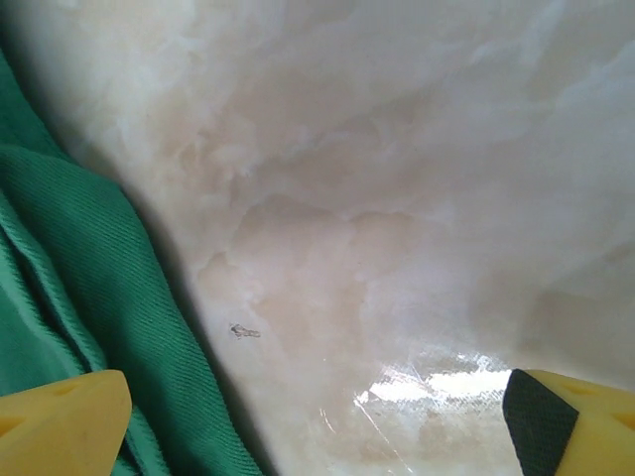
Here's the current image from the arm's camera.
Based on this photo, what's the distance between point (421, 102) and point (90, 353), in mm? approx. 137 mm
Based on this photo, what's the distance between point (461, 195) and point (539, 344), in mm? approx. 45 mm
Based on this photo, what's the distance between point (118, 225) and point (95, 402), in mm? approx. 83 mm
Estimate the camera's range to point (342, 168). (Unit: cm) approx. 11.7 cm
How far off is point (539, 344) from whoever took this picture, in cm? approx. 10.3 cm
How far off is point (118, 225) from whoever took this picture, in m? approx. 0.148 m
